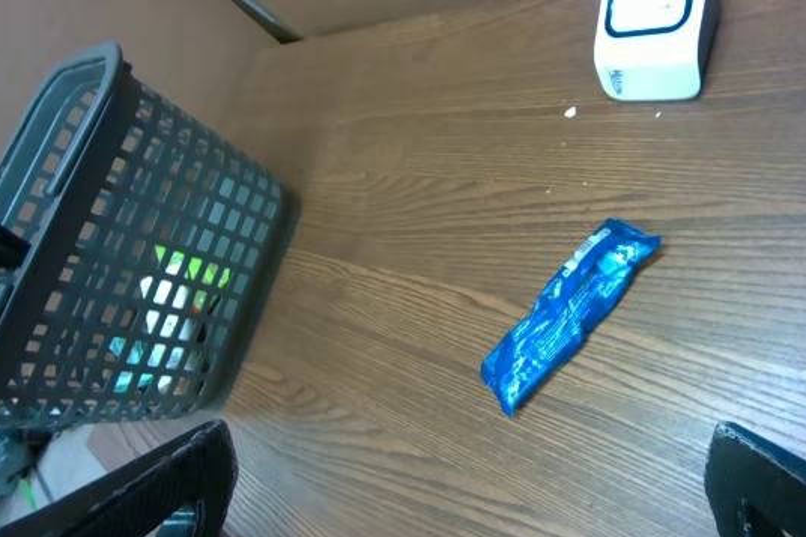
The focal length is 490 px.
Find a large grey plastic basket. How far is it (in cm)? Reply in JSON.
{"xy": [146, 211], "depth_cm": 53.8}
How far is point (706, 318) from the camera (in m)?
0.373
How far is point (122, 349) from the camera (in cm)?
54.8
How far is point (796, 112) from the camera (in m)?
0.385
